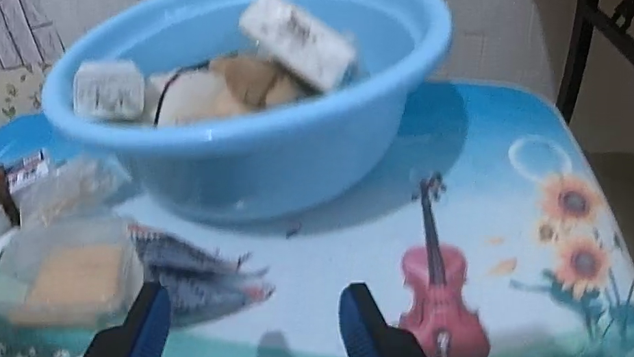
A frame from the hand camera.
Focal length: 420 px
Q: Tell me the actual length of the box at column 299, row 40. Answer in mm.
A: 50 millimeters
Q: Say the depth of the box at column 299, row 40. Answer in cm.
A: 15.7 centimeters
